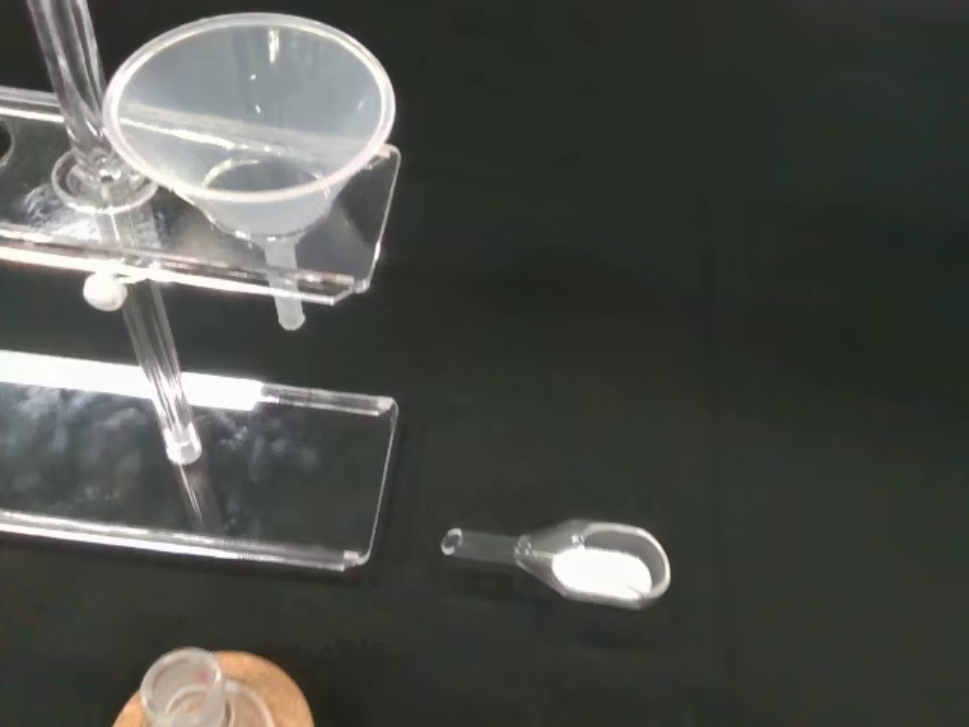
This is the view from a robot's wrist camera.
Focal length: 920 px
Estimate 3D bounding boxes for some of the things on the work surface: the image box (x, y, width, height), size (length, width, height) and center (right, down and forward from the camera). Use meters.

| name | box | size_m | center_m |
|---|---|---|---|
| clear glass scoop | [441, 520, 230, 89] | [0.104, 0.032, 0.019] | [0.033, 0.092, 0.431] |

